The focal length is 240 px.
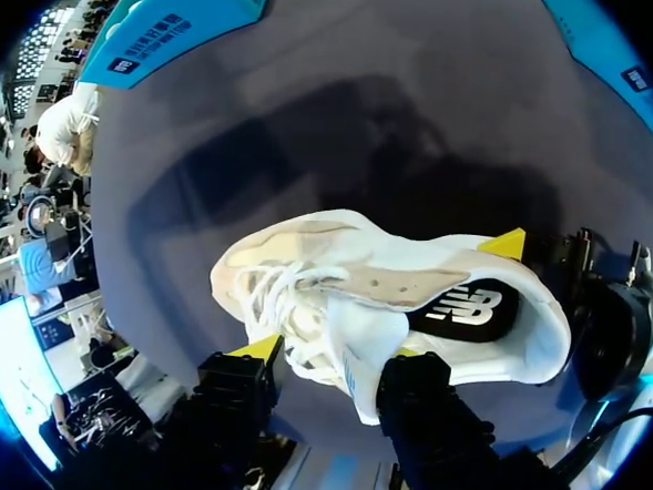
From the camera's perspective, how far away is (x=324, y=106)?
0.19 meters

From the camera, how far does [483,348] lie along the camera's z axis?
136 mm

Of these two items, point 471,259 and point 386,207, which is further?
point 386,207

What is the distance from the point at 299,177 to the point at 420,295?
0.16 m

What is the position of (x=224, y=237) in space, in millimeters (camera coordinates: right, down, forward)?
(-118, -8, 253)

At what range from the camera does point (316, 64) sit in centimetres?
18.5

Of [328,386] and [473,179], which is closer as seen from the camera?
[473,179]

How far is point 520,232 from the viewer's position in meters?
0.12

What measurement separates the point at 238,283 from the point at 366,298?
10.6cm

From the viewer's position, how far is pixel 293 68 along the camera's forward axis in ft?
0.63

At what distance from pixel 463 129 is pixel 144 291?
0.54 metres

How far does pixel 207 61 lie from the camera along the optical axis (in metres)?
0.22

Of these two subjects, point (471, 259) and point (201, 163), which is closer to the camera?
point (471, 259)

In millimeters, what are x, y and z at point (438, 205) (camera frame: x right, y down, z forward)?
(96, -34, 183)

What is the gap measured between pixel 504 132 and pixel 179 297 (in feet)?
1.50

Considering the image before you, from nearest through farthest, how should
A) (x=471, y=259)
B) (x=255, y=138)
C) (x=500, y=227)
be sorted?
(x=471, y=259) → (x=500, y=227) → (x=255, y=138)

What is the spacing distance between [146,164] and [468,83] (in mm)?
444

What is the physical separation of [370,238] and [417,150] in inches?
3.64

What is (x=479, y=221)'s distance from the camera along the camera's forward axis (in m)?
0.17

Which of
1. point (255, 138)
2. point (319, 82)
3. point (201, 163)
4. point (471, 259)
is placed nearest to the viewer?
point (471, 259)

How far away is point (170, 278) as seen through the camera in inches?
11.96

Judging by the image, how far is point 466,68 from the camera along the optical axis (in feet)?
0.47

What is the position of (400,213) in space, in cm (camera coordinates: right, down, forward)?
(6.4, -2.7, 19.4)
